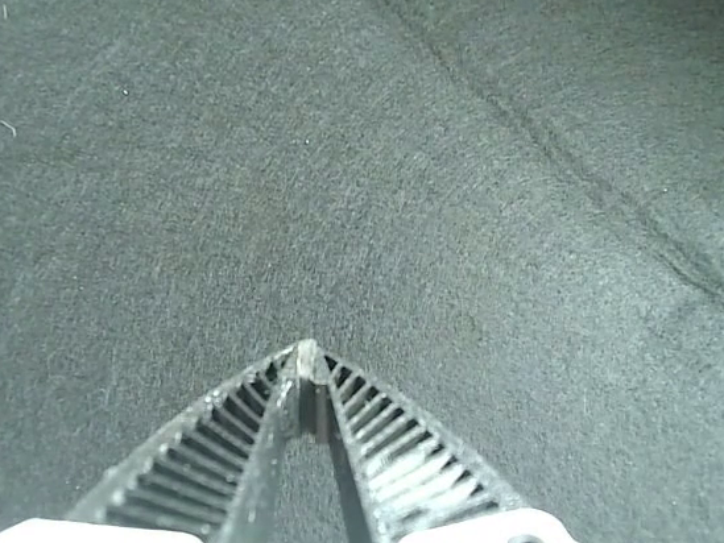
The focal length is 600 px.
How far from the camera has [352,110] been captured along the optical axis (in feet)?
0.730

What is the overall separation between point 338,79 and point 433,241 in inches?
3.05

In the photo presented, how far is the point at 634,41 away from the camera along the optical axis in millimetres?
244

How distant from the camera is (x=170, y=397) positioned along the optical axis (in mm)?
173

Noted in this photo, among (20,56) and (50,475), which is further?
(20,56)

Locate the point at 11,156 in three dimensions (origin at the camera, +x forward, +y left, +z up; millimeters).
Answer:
(207, 121, 40)

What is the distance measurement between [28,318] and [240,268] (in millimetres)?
65

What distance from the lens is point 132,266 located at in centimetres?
19.1

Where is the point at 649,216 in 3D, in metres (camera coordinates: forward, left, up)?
(0.206, -0.098, 0.019)

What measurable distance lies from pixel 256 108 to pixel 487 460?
145 mm

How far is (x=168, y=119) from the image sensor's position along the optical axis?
21.7 centimetres

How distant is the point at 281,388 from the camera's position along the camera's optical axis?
11.3 centimetres

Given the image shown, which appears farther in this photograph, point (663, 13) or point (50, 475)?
point (663, 13)

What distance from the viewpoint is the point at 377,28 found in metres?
0.242

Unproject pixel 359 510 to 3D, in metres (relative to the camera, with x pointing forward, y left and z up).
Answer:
(0.088, 0.000, -0.035)

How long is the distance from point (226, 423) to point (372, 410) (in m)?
0.025

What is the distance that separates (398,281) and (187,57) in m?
0.123

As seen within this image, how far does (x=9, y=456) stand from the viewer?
0.164m

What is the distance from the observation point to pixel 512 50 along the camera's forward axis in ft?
0.784

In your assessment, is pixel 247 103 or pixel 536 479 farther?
pixel 247 103

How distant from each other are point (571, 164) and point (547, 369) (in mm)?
79
